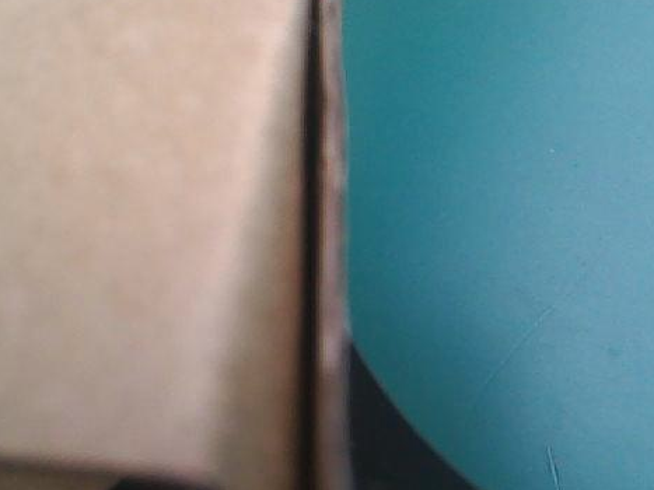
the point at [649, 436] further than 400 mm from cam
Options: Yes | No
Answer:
No
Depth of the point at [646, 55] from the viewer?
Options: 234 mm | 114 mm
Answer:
234 mm
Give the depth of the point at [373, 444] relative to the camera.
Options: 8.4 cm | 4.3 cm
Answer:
8.4 cm
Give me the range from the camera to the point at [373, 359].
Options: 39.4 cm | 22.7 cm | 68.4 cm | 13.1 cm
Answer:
22.7 cm
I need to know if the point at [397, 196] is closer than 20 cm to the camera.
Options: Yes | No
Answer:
No
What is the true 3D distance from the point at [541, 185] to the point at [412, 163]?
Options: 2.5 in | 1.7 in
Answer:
1.7 in
